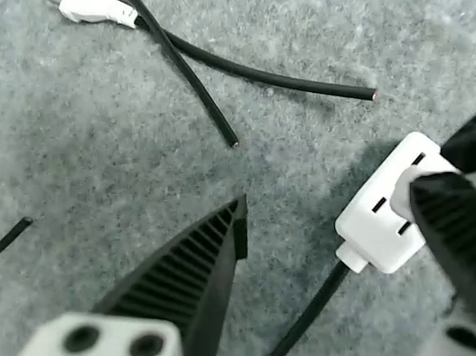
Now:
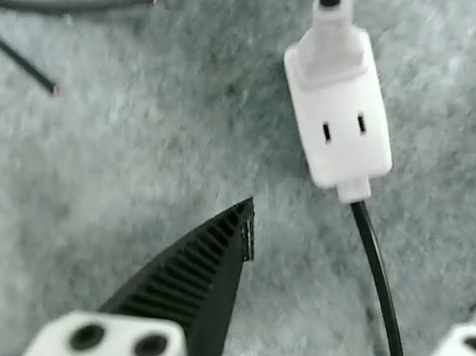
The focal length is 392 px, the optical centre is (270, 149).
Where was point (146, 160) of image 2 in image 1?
[294, 233]
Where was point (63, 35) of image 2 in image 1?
[259, 101]
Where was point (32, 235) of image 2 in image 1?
hidden
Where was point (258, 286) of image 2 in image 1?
out of view
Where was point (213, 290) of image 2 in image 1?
on the gripper
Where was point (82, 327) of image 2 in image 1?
on the gripper
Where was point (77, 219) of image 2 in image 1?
hidden
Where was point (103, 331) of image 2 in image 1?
on the gripper
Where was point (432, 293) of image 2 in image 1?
out of view
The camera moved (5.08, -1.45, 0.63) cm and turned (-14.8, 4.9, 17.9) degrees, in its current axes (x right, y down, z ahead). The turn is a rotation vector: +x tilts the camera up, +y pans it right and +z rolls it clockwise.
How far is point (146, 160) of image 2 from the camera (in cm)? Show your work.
In image 1: (294, 233)
Lens distortion: small
Without the rotation = (294, 233) rotated by (14.8, -4.9, -17.9) degrees = (269, 126)
Disparity in x = 269 - 146 = 123 px
Pixels from centre = 269 - 270 = -1 px
Depth = (focal length · move right - pixels from centre · move ahead) / disparity = (392 · 5.08 - (-1) · 0.63) / 123 = (1991.36 - (-0.63)) / 123 = 1991.99 / 123 = 16.2 cm
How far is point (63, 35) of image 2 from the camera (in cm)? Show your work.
In image 1: (259, 101)
Lens distortion: small
Without the rotation = (259, 101) rotated by (14.8, -4.9, -17.9) degrees = (192, 5)
Disparity in x = 192 - 63 = 129 px
Pixels from centre = 192 - 270 = -78 px
Depth = (focal length · move right - pixels from centre · move ahead) / disparity = (392 · 5.08 - (-78) · 0.63) / 129 = (1991.36 - (-49.14)) / 129 = 2040.5 / 129 = 15.8 cm
